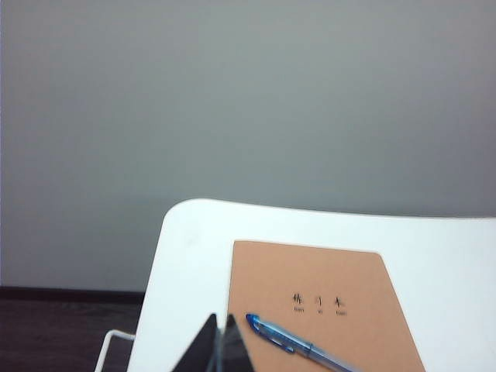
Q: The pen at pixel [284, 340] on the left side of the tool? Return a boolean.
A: false
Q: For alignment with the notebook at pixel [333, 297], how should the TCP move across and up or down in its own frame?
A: right by 0.090 m / down by 0.200 m
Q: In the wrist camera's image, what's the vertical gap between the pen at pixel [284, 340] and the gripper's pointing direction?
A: down by 0.193 m
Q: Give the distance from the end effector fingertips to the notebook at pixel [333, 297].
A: 0.298 m
